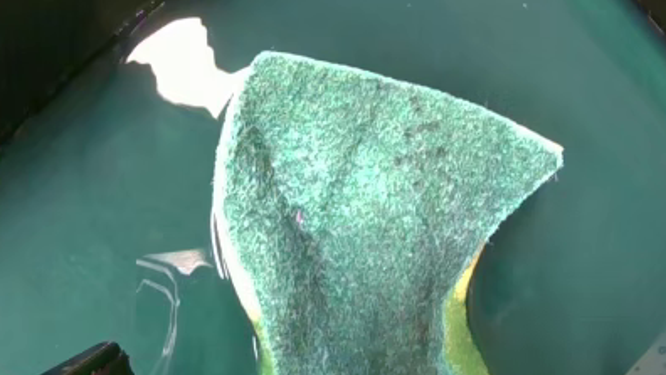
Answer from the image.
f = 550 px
Operator: How much is the distance from the green sponge located at (370, 263) to pixel (63, 340)? Tell me briefly.
Robot: 7.6 cm
Operator: camera to the green sponge located at (370, 263) distance pls
Tell me briefly.
Robot: Maybe 11.0 cm.
Operator: What's the 3D distance pixel (69, 51) to pixel (485, 130)? Tell me briefly.
Robot: ~9.3 cm
Operator: From the viewpoint of this shot, is pixel (485, 130) under 4.8 cm away?
Robot: no
Operator: Can you tell if pixel (364, 269) is closer to the camera than pixel (621, 56)?
Robot: yes
